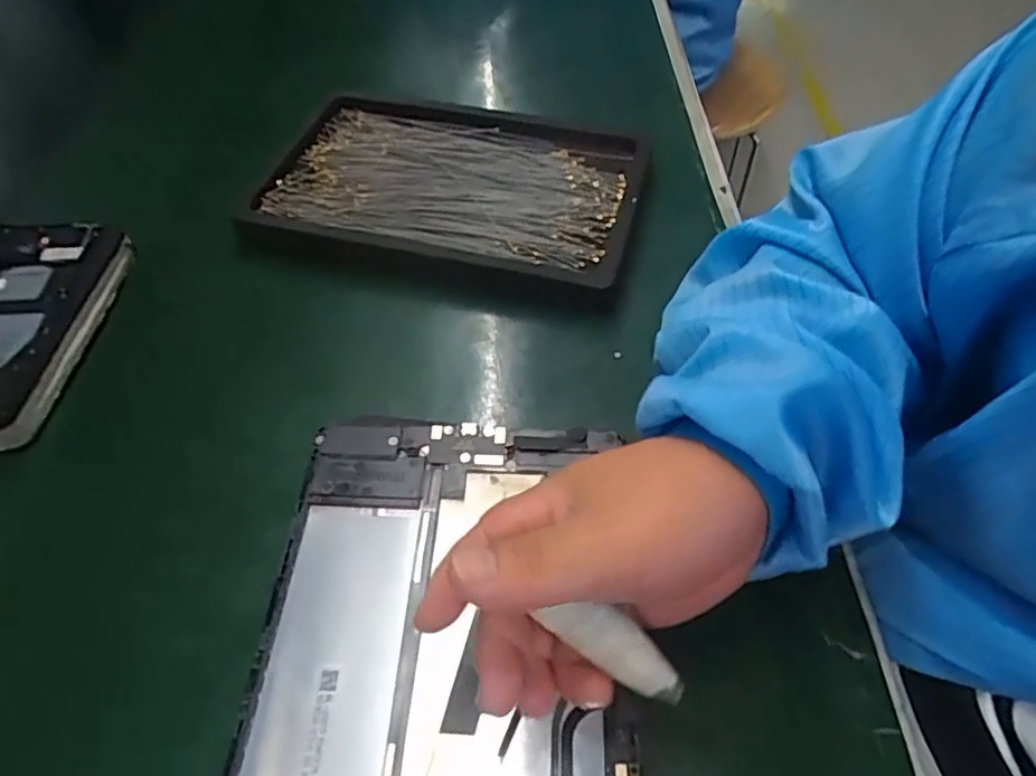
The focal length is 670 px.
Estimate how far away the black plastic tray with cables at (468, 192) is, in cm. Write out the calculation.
Edges: (280, 160), (632, 224)
Actual span ≈ 23.9 cm
Span in pixels = √((632 - 280)² + (224 - 160)²) = 358 px
Depth = focal length × actual span / span in pixels = 670 × 23.9 / 358 = 44.7 cm
